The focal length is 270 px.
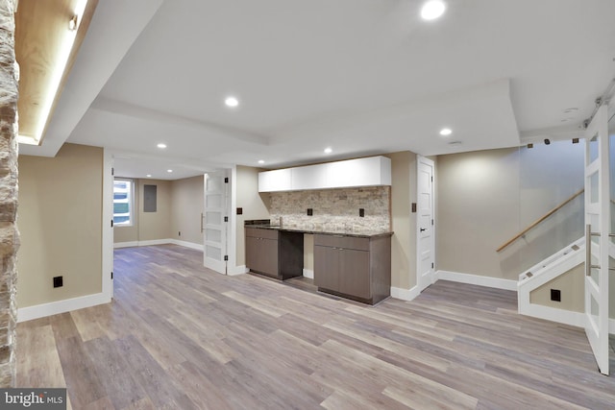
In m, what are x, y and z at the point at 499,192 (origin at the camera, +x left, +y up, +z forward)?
(-3.17, 0.21, 4.53)

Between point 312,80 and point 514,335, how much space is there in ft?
10.8

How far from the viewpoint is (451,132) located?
9.87 feet

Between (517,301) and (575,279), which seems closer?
(575,279)

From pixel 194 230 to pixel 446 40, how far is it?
8157 mm

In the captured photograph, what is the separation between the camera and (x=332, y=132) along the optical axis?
3021mm

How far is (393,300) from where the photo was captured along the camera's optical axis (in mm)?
4023

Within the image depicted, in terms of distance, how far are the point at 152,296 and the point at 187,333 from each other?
1536 mm

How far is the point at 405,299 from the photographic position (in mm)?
4004

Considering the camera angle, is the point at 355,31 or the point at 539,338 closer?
the point at 355,31

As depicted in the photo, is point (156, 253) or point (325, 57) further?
point (156, 253)

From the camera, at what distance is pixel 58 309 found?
351 centimetres

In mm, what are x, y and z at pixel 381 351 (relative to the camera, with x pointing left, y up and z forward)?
(-691, -1381, 2578)

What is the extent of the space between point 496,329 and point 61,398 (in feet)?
12.2

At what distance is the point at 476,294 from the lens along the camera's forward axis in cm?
423

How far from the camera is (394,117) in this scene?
8.48ft

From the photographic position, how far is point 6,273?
599 mm

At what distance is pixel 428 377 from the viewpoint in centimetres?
220

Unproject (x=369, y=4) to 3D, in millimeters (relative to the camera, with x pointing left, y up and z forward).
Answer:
(-299, 969, 1323)

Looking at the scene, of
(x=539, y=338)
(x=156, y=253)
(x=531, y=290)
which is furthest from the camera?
(x=156, y=253)

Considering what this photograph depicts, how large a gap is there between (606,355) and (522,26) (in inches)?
105

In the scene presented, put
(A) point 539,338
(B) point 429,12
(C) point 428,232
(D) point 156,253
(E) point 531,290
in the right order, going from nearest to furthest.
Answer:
1. (B) point 429,12
2. (A) point 539,338
3. (E) point 531,290
4. (C) point 428,232
5. (D) point 156,253

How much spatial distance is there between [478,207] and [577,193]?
1459 mm
